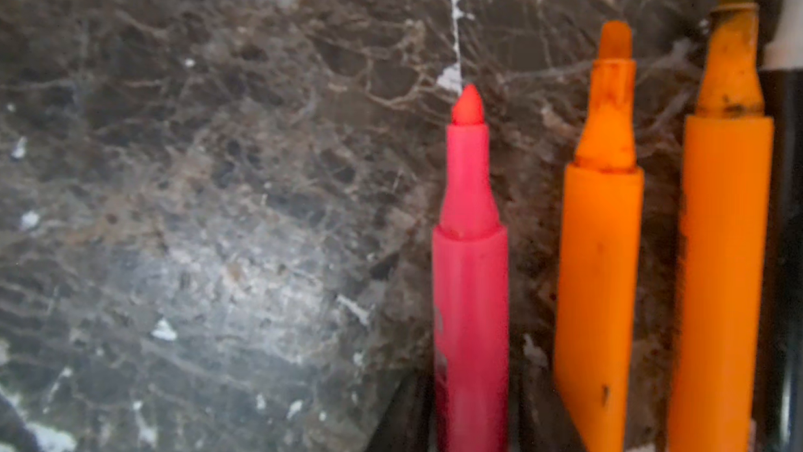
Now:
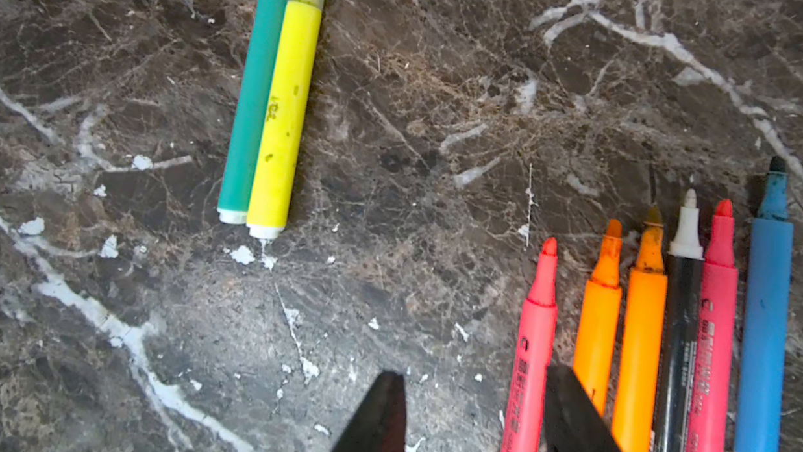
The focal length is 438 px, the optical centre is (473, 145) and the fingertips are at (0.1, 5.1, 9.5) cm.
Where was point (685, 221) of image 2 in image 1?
out of view
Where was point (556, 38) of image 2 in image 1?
out of view
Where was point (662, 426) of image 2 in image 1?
[773, 411]
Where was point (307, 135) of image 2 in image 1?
out of view
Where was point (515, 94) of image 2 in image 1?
out of view
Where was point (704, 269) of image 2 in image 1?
out of view
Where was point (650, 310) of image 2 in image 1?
[739, 196]
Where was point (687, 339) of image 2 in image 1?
out of view
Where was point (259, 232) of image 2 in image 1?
out of view
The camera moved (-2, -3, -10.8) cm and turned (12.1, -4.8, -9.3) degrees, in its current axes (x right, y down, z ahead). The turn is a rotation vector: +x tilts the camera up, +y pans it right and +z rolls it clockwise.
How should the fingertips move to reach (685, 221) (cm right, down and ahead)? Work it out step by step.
Same point in image 1: out of view, so can't triangulate
Depth by eye: about 18.9 cm
Right of the camera: about 9.2 cm
Down from the camera: about 3.1 cm
Offset = (right, down, depth) - fingertips = (9.2, 3.1, 18.9) - (0.1, 5.1, 9.5) = (9.1, -2.0, 9.4) cm
Would the fingertips close on that exact spot? no
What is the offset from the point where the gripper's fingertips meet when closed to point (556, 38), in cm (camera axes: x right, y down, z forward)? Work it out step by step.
Same point in image 1: out of view, so can't triangulate
Depth by eye: about 20.4 cm
Right of the camera: about 3.9 cm
Down from the camera: about -4.6 cm
Offset = (right, down, depth) - fingertips = (3.9, -4.6, 20.4) - (0.1, 5.1, 9.5) = (3.8, -9.7, 10.9) cm
Would the fingertips close on that exact spot? no
